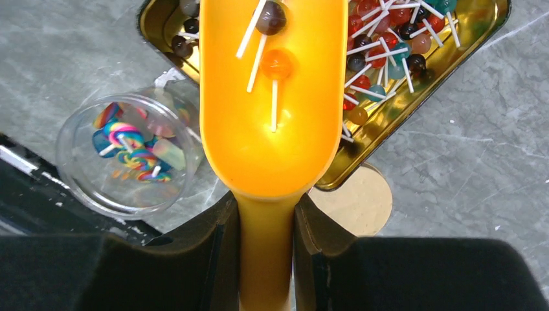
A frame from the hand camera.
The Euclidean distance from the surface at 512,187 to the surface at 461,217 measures 0.056 m.
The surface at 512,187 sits 0.277 m from the camera.
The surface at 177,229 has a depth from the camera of 0.088 m.
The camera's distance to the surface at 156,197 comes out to 0.252 m.
